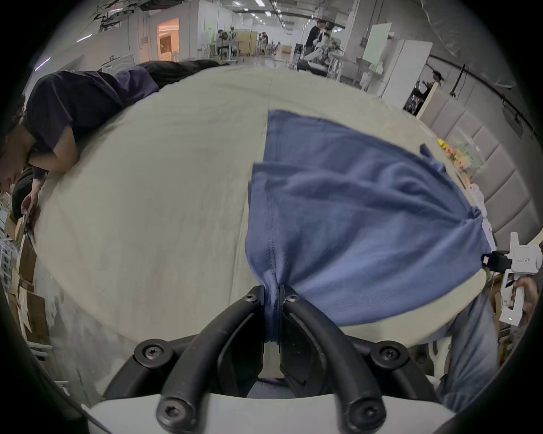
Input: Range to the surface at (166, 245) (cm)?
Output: roughly 12 cm
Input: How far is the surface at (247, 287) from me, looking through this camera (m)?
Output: roughly 0.12 m
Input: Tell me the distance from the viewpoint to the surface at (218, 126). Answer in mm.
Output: roughly 225 mm
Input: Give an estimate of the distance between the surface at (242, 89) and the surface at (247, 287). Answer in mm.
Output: roughly 465 mm
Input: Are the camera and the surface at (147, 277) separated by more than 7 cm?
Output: yes
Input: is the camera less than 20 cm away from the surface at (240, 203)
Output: yes
